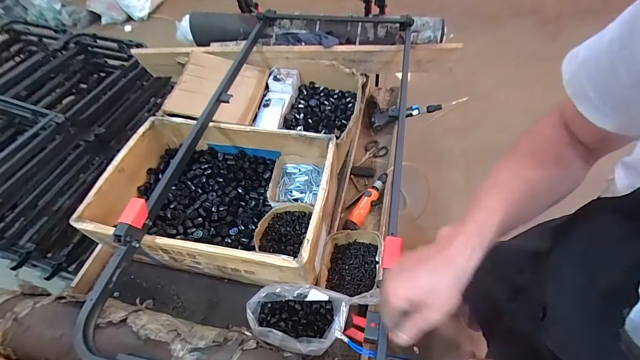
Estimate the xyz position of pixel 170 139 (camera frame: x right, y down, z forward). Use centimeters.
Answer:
(-43.6, -11.8, 90.7)

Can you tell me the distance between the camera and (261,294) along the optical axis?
0.622 m

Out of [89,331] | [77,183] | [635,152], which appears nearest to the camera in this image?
[635,152]

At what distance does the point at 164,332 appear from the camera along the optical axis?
50.9 cm

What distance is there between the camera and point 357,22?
0.994 metres

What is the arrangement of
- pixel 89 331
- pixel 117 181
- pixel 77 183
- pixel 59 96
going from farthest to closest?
1. pixel 59 96
2. pixel 77 183
3. pixel 117 181
4. pixel 89 331

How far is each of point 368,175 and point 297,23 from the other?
56.9cm

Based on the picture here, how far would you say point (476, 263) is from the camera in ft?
1.222

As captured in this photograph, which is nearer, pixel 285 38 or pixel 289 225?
pixel 289 225

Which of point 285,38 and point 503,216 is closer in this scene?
point 503,216

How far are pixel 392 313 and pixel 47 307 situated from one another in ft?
1.975

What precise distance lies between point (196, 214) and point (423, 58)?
0.822 metres

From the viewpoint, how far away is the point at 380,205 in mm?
888

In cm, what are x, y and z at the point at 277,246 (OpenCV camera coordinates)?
(-9.9, 15.5, 73.0)

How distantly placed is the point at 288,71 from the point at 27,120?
126.1 cm

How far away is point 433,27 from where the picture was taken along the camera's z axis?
99.7cm

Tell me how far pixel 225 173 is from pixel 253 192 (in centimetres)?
9.8

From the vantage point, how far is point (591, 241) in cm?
35.1

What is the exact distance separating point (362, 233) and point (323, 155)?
0.734ft

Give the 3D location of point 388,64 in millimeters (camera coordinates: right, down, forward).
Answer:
(229, -388, 1043)

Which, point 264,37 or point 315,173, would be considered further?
point 264,37

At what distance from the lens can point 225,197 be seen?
82.8 cm

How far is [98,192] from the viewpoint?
2.342 ft
